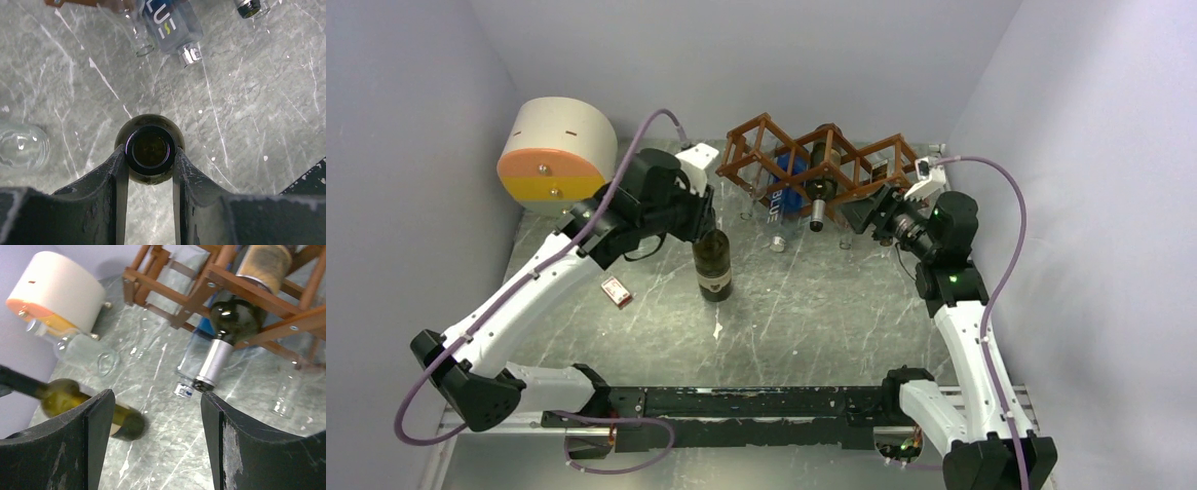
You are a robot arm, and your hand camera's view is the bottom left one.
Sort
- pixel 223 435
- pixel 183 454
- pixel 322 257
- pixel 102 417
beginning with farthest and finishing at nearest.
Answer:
1. pixel 183 454
2. pixel 322 257
3. pixel 102 417
4. pixel 223 435

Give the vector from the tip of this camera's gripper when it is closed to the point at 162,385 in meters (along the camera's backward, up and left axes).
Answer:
(-0.365, -0.023, -0.003)

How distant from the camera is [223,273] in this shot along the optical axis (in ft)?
0.752

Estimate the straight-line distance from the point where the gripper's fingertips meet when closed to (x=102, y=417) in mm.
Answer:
41

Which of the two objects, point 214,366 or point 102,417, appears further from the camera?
point 214,366

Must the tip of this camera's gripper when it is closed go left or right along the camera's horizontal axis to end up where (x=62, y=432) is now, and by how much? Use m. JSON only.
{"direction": "left", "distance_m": 0.032}

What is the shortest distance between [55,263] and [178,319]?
0.437 m

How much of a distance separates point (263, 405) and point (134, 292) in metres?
0.297

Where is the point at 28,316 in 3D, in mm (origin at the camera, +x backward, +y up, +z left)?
(-655, 152, 397)

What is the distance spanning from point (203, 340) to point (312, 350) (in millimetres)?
162

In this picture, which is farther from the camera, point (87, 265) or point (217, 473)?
point (87, 265)

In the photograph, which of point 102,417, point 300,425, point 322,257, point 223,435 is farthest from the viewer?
point 300,425

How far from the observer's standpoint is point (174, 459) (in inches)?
16.91

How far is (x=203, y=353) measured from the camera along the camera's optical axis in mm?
376

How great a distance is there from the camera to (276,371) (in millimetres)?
381

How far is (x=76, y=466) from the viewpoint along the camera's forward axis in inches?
3.51

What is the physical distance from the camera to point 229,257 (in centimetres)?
23.8

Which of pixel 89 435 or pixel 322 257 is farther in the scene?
pixel 322 257

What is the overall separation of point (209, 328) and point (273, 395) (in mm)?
157

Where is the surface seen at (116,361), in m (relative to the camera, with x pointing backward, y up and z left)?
(-0.644, 0.019, 0.136)

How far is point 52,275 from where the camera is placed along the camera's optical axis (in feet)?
1.968

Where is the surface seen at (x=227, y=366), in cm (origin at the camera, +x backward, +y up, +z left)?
(-43.7, 0.2, -12.9)

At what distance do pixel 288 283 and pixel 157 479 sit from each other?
1.364ft

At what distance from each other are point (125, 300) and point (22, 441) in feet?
1.323

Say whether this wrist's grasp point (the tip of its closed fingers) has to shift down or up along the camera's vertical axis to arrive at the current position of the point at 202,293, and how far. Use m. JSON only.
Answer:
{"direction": "up", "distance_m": 0.108}

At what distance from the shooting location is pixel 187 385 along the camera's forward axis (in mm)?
389

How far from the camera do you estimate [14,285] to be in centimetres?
74.9
